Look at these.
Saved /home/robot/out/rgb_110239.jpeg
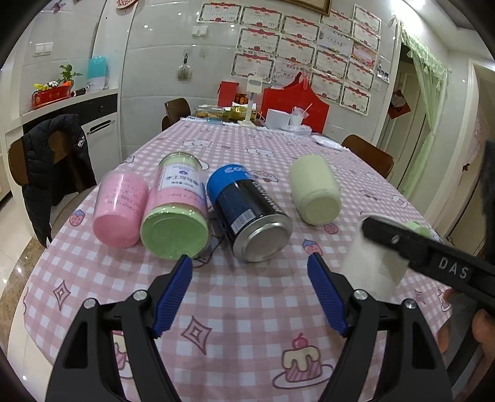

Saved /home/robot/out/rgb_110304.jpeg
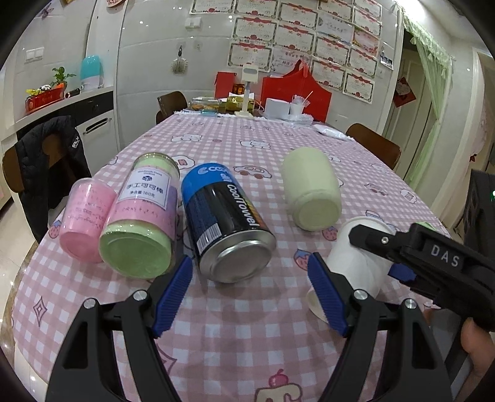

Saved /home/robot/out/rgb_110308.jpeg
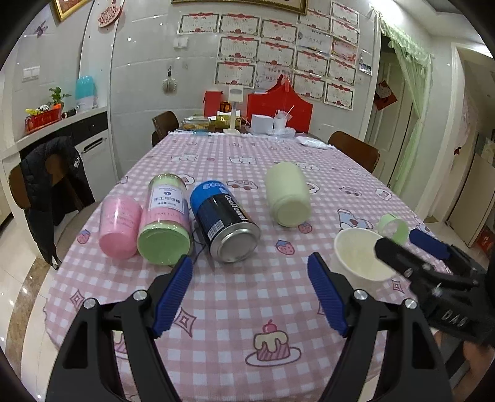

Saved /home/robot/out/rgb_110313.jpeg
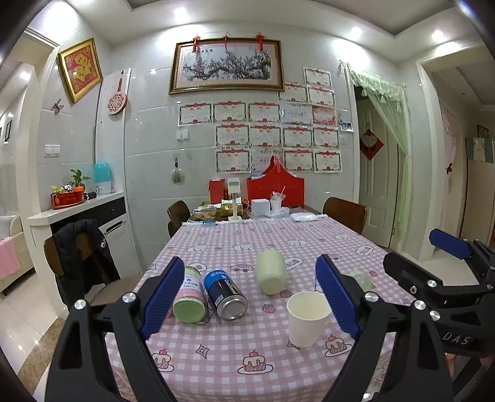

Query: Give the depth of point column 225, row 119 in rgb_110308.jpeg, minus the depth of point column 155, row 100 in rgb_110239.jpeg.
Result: -20.1 centimeters
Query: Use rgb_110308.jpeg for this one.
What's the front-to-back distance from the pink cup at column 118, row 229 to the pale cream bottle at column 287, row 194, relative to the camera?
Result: 9.2 centimeters
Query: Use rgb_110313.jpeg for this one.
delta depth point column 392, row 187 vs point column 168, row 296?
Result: 182.4 centimeters
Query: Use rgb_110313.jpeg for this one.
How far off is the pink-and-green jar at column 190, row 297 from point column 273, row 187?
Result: 110.5 centimeters
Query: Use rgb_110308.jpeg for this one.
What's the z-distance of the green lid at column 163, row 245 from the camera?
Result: 19.9 centimeters
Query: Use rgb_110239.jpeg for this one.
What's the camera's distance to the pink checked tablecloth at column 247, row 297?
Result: 16.4 centimeters
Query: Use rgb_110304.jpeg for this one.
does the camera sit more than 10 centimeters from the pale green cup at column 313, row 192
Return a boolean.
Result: True
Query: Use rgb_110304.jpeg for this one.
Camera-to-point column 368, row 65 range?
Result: 91.7 centimeters
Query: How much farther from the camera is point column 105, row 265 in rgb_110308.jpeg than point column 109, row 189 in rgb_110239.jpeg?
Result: 3.5 centimeters
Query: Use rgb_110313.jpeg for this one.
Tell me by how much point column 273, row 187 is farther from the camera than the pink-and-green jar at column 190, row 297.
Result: 102.2 centimeters
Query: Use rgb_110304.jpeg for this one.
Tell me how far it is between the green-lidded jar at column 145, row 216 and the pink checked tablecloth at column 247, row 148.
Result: 34.3 centimeters
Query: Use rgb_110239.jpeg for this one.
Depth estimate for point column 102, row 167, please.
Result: 106.8 centimeters
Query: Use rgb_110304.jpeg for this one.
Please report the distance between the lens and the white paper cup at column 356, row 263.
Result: 12.7 centimeters
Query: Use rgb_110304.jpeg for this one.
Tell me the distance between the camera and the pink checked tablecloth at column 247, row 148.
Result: 43.0 centimeters
